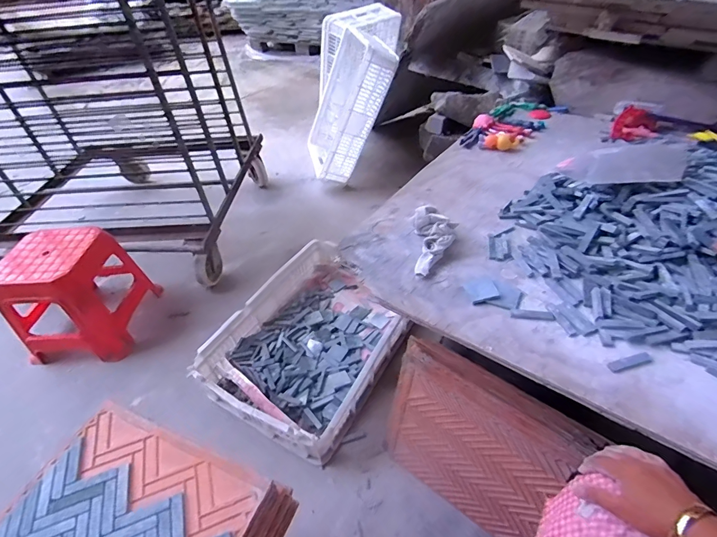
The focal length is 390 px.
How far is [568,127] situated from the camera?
3.498 ft

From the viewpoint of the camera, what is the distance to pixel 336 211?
67.83 inches

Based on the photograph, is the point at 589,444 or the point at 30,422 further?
the point at 30,422

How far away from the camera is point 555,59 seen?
1160 mm

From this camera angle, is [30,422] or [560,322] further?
[30,422]

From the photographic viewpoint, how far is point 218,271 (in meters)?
1.377

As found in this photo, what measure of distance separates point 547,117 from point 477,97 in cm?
31.8

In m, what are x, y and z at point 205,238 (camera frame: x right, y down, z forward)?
(-0.506, -0.101, 1.297)

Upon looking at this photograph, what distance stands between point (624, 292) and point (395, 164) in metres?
1.348

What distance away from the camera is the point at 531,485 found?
0.677 metres

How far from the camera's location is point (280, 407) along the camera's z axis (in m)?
0.982

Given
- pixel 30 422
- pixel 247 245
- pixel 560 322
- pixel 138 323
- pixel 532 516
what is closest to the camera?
pixel 560 322

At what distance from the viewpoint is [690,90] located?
1.053m

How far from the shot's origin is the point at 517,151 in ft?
3.252

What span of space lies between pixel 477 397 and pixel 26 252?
125.4 centimetres

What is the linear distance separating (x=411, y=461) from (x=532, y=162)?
0.757 m

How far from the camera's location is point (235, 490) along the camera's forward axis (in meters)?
0.491

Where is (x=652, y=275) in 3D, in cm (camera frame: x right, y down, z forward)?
(46.5, 1.0, 62.0)

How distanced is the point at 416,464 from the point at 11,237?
150.5 cm

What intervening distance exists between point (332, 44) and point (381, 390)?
1480mm

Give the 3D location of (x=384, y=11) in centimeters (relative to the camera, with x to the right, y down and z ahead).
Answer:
(11.9, -117.7, 179.5)

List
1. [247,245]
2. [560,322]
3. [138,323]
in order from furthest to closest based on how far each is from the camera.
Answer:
1. [247,245]
2. [138,323]
3. [560,322]

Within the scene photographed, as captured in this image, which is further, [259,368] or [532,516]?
[259,368]
